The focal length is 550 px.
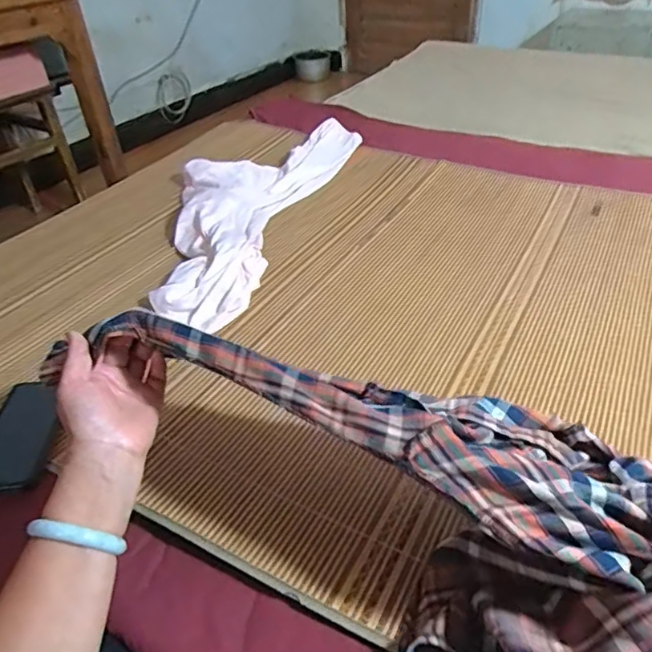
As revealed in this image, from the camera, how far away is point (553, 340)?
0.753 meters

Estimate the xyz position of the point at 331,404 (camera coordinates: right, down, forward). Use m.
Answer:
(0.005, 0.061, 0.426)

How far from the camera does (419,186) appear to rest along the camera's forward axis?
3.664 feet

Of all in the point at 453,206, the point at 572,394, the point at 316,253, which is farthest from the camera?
the point at 453,206

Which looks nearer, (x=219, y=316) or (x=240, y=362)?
(x=240, y=362)

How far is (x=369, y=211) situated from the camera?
105.3 cm

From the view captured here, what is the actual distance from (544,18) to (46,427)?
2.636 m

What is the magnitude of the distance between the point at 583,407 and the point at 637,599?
37.7 cm

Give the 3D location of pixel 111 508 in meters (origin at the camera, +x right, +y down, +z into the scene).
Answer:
(-0.170, 0.145, 0.443)

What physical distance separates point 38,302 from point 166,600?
0.549 metres

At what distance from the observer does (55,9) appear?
140.9cm

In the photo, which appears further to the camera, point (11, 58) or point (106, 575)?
point (11, 58)

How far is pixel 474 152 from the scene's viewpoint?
1.226 m

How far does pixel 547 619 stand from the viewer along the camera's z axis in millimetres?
392

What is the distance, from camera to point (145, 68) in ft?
7.972

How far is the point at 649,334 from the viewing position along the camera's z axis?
758mm

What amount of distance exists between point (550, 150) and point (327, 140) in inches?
20.43

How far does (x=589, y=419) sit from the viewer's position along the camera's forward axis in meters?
0.674

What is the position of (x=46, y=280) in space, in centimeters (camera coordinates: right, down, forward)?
(-45.4, -7.5, 91.0)

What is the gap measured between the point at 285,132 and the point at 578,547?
117.3cm

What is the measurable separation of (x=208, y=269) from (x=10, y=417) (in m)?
0.316

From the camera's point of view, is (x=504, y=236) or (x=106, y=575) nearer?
(x=106, y=575)

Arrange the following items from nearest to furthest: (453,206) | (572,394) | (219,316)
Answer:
(572,394)
(219,316)
(453,206)
